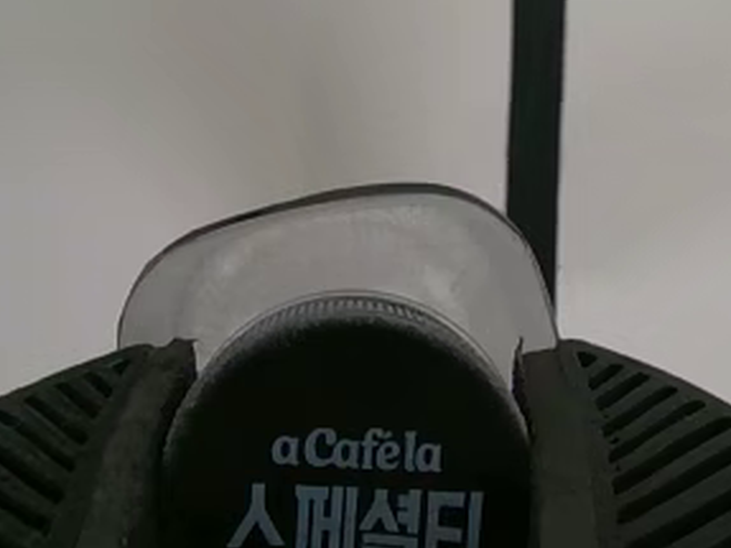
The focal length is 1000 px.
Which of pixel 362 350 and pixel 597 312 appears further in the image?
pixel 597 312

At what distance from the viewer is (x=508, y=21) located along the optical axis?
34.9cm

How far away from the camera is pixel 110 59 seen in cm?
35.2

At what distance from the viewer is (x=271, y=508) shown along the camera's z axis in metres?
0.098

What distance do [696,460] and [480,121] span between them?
26.6cm

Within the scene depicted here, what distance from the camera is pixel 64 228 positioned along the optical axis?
1.144 feet

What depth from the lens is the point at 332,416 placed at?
96 mm

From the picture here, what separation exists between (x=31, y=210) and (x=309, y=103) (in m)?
0.102

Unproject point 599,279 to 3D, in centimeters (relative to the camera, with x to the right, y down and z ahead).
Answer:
(8.1, 0.2, 34.1)

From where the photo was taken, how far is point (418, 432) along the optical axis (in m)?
0.096

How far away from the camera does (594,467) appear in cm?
9.1

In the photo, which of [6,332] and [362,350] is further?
[6,332]

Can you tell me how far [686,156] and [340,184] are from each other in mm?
121

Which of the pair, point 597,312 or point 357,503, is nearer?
point 357,503

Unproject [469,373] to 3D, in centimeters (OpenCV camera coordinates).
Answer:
(1.0, 0.9, 9.5)

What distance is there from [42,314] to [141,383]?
25.2 cm

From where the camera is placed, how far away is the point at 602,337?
0.339 metres

